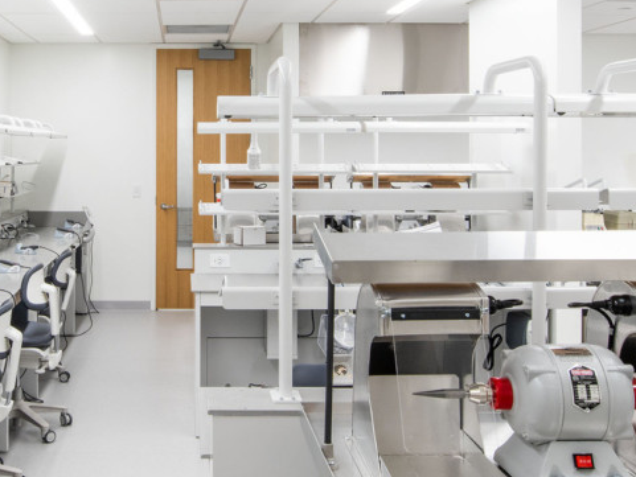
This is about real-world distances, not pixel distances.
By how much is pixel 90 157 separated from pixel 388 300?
6868 millimetres

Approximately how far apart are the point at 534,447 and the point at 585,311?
1.65 ft

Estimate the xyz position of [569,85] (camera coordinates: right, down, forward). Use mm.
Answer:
(1249, -771, 5191)

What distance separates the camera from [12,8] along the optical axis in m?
6.13

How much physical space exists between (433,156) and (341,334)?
12.1 ft

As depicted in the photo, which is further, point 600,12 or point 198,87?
point 198,87

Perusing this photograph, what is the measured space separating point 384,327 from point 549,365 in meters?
0.26

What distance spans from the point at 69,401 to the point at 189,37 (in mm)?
3822

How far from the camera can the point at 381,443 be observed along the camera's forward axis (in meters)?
1.59

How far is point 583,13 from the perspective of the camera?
22.9ft

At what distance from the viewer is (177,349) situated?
649 cm

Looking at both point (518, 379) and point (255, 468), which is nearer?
point (518, 379)

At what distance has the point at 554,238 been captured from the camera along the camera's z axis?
1681mm

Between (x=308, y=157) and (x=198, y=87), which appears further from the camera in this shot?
(x=198, y=87)

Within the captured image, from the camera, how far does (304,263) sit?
4.11m

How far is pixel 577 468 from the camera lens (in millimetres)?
1483

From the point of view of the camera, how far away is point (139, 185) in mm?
8149

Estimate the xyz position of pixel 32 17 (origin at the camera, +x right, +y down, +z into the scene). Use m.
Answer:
(-2.02, -1.55, 6.56)

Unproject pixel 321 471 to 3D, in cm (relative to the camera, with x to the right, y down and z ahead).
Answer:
(0, 40, 161)

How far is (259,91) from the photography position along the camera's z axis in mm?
8883

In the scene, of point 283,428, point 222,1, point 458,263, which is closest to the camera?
point 458,263

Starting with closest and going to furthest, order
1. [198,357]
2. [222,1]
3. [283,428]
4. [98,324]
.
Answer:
[283,428] → [198,357] → [222,1] → [98,324]

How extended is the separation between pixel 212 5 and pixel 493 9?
5.81 feet
